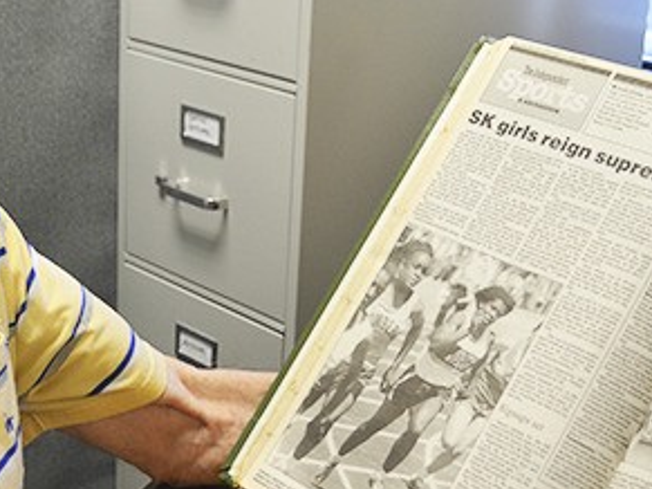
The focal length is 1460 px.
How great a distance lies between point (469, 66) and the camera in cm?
122

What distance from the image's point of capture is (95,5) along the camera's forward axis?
1.90m

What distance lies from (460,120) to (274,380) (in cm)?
26

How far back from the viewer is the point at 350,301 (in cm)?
117

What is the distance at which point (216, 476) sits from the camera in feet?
4.16

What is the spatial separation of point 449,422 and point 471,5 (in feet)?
2.67

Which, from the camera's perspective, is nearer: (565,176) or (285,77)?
(565,176)

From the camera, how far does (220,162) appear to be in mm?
1785

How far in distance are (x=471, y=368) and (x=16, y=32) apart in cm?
97

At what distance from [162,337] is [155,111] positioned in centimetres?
30

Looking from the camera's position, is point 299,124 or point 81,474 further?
point 81,474

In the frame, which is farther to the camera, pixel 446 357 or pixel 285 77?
pixel 285 77

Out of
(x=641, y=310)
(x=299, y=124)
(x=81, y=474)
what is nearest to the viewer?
(x=641, y=310)

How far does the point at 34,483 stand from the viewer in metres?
1.98

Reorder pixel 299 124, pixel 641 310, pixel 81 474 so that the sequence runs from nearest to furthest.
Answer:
pixel 641 310
pixel 299 124
pixel 81 474

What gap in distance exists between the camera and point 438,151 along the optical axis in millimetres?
1185

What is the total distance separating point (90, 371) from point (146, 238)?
68 centimetres

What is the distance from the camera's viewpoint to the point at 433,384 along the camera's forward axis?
1.10 metres

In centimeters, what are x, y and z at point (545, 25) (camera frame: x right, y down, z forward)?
(27, -27, 186)

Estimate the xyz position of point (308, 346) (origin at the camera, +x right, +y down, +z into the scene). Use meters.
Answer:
(-0.01, 0.08, 1.17)

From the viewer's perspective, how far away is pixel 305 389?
115 centimetres

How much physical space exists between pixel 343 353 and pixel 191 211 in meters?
0.74

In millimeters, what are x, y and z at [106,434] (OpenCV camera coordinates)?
(-198, 171, 1307)
